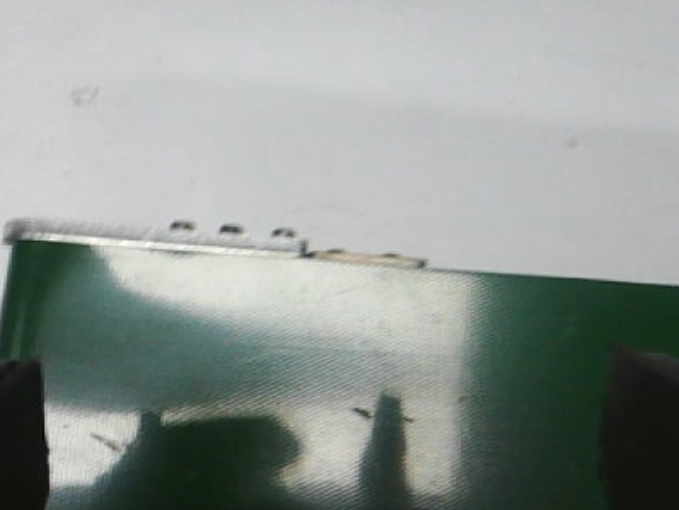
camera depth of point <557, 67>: 31.9 centimeters.
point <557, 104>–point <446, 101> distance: 4.2 centimeters.
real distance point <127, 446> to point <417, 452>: 7.3 centimeters.
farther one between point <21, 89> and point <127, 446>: Point <21, 89>.
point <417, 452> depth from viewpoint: 21.6 centimeters.
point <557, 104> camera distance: 31.5 centimeters.
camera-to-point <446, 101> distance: 31.1 centimeters.
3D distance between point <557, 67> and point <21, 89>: 19.8 centimeters.
